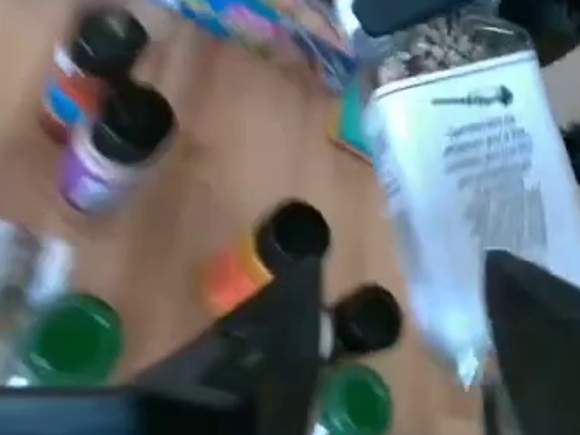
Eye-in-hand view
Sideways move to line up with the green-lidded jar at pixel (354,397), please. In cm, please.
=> left by 0.7 cm
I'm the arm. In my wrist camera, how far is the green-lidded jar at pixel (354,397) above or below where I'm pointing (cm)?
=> down by 17.3 cm
